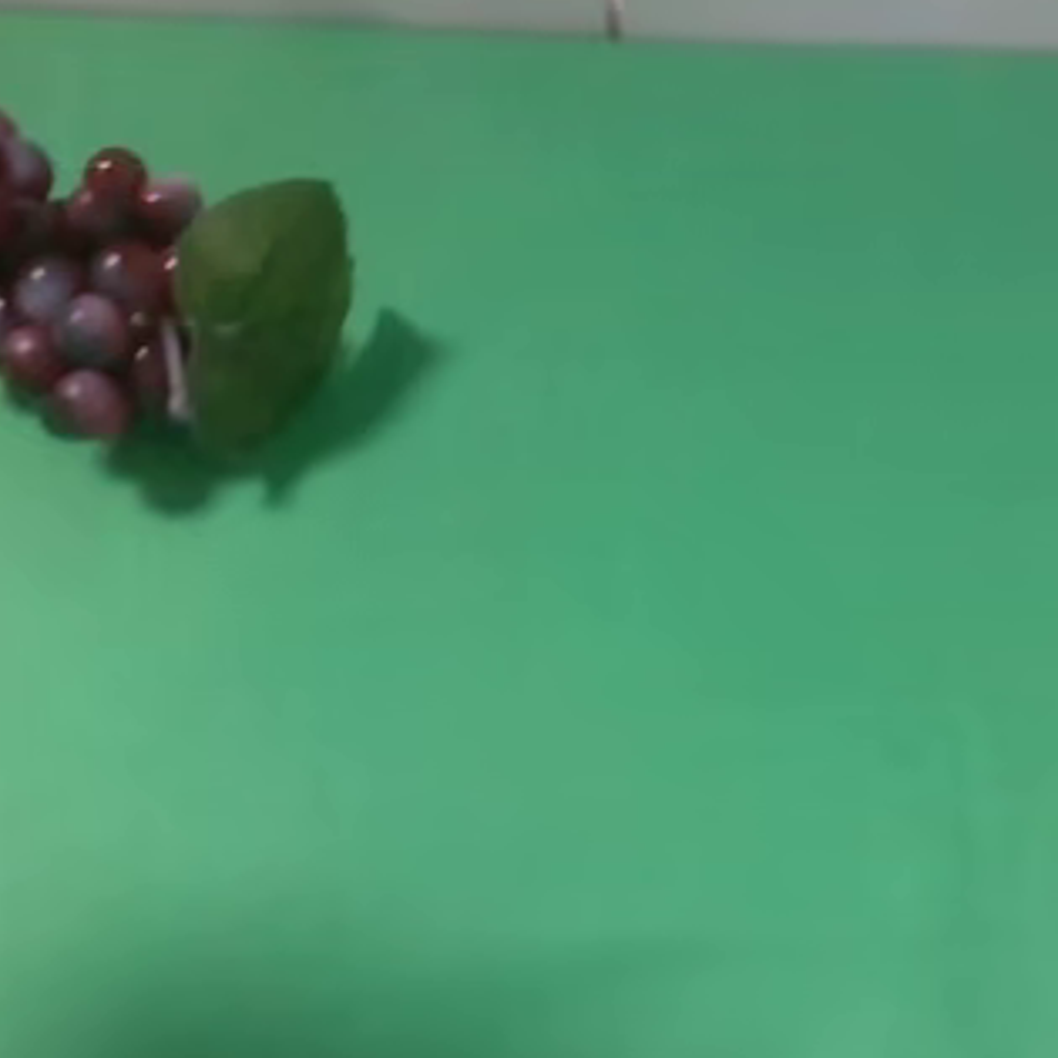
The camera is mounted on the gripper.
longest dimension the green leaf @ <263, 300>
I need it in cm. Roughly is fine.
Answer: Roughly 7 cm at its longest.
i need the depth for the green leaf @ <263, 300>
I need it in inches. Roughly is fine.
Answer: It's roughly 21 in from the lens.
